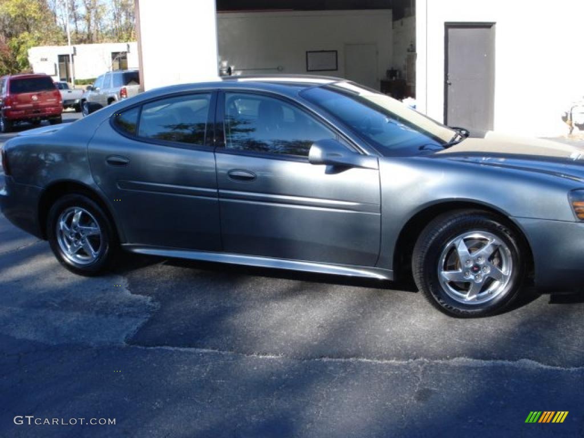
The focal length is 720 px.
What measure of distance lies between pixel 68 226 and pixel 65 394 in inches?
90.9

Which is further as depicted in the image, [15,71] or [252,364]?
[15,71]

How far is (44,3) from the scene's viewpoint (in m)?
51.2

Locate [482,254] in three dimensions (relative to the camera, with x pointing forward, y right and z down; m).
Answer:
(4.52, 1.19, 0.22)

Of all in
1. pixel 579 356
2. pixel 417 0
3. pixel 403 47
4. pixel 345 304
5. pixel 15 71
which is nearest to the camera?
pixel 579 356

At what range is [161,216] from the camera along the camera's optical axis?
5445mm

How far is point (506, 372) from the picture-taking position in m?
3.93

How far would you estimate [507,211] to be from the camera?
437 centimetres

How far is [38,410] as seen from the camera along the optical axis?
12.3ft

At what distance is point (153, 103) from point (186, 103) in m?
0.31

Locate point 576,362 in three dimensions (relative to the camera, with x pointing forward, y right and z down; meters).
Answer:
(4.00, 1.57, 0.79)

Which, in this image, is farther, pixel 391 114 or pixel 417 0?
pixel 417 0

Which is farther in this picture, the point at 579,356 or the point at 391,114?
the point at 391,114

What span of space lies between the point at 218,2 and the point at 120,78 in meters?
4.71

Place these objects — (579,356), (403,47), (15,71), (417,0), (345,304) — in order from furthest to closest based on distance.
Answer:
(15,71), (403,47), (417,0), (345,304), (579,356)

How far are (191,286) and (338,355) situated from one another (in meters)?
1.78

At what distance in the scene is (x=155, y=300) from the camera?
536cm

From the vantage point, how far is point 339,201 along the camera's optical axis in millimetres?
4777

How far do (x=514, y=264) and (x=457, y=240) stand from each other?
0.37 metres

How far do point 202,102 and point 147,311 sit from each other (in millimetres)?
1609

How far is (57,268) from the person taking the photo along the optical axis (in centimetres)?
631

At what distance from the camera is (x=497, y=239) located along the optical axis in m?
4.48

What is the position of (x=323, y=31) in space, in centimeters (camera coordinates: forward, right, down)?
(2180, 95, -566)
